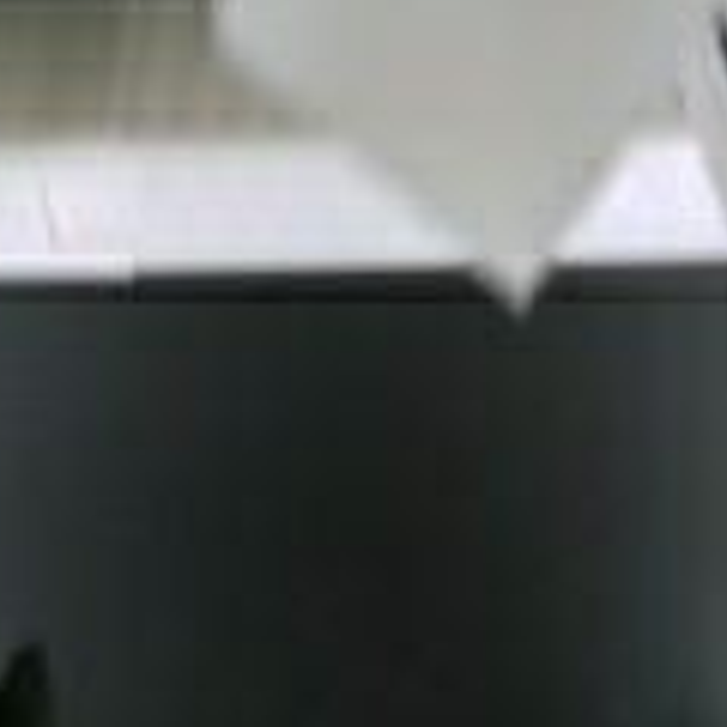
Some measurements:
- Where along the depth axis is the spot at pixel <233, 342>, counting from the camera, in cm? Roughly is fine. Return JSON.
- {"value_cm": 26}
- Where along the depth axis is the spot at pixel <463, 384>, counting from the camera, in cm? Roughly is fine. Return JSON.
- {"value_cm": 27}
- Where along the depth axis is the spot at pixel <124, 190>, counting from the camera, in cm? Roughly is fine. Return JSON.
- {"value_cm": 19}
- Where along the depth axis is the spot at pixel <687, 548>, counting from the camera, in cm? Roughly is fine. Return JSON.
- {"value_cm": 30}
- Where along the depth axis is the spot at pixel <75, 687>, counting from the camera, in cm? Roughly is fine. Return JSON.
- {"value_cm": 35}
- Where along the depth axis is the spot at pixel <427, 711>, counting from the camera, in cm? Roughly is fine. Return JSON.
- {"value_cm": 35}
